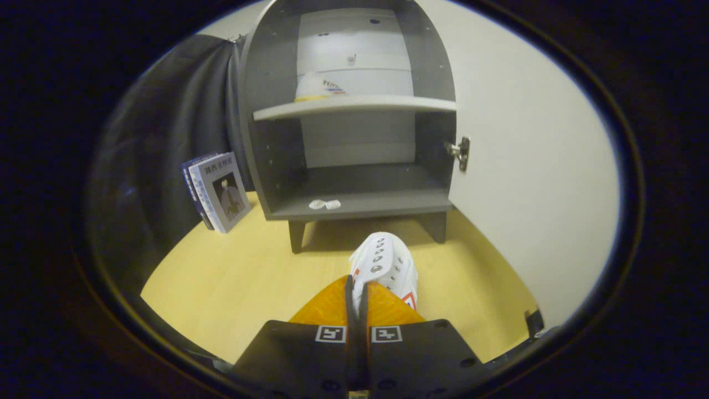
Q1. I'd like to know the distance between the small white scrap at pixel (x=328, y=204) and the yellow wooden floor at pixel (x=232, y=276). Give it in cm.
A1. Estimated: 27.5 cm.

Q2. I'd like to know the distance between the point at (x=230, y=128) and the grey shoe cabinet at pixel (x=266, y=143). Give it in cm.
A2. Estimated: 69.0 cm.

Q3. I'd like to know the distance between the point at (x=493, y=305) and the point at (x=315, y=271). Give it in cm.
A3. Estimated: 34.1 cm.

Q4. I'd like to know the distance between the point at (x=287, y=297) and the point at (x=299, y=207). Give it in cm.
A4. Estimated: 18.4 cm.

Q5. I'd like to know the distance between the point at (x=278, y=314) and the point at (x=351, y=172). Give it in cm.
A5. Estimated: 39.8 cm.

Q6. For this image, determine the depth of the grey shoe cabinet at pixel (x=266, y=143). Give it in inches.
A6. I'd say 10.7 in.

